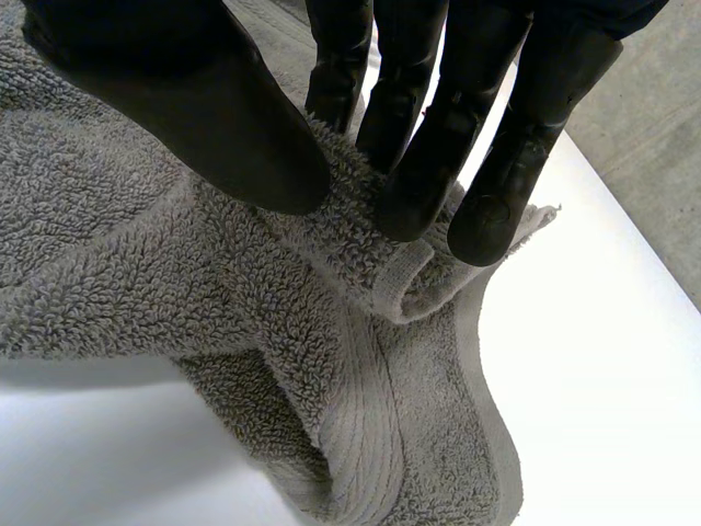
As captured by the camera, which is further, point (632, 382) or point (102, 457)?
point (632, 382)

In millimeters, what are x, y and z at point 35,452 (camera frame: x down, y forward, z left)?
(60, 132, 96)

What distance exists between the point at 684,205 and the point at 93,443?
70.9 cm

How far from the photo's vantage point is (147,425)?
149 mm

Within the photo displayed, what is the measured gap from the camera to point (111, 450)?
0.141 meters

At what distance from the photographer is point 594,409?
1.030 ft

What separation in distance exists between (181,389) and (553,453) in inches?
9.10

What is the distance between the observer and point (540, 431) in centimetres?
27.4

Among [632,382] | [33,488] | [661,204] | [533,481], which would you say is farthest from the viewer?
[661,204]

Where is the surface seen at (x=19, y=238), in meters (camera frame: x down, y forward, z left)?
(-0.007, 0.146, 0.112)

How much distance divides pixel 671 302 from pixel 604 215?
0.436ft

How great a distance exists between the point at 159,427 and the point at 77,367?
0.035 m

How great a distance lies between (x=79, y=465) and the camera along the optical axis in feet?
0.445

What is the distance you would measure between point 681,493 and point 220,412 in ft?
1.137

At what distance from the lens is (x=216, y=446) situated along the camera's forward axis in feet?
0.507

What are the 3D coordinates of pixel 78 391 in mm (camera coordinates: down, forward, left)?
(44, 143, 90)

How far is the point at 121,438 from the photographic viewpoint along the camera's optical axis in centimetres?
14.4

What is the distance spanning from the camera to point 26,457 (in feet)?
0.429

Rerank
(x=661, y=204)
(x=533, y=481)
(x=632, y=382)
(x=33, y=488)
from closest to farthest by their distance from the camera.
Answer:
1. (x=33, y=488)
2. (x=533, y=481)
3. (x=632, y=382)
4. (x=661, y=204)

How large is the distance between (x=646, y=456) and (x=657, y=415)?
5.7 cm

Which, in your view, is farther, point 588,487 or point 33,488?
point 588,487

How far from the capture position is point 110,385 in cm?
14.8

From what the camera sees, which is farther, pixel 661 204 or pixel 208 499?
pixel 661 204
